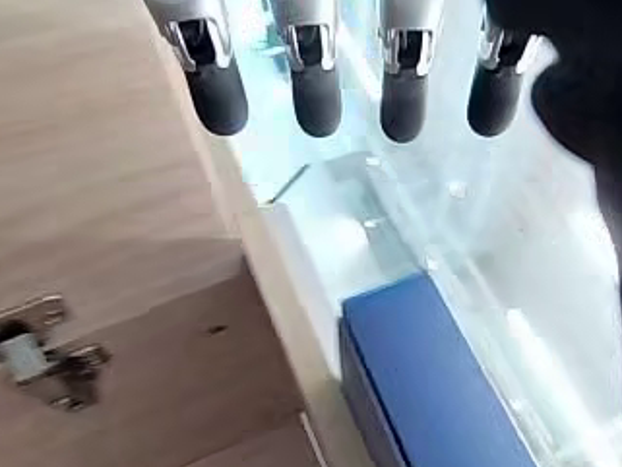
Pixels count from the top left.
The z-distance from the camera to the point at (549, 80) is 6 cm.
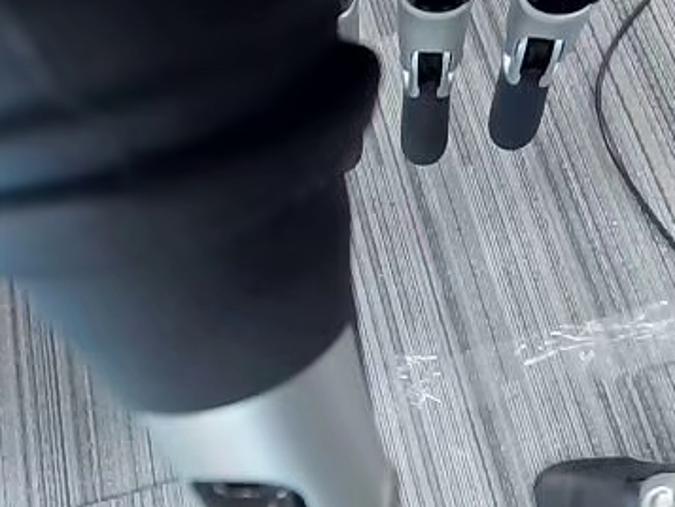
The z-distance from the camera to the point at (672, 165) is 55 cm.
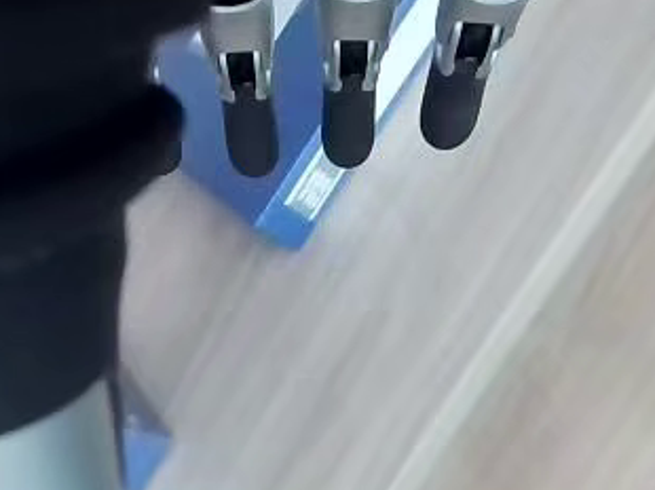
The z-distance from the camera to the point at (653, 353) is 57 cm.
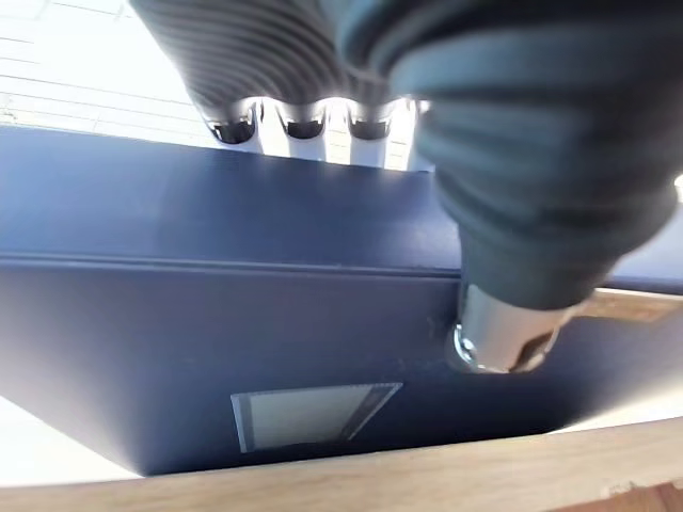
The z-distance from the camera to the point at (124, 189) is 6 cm.
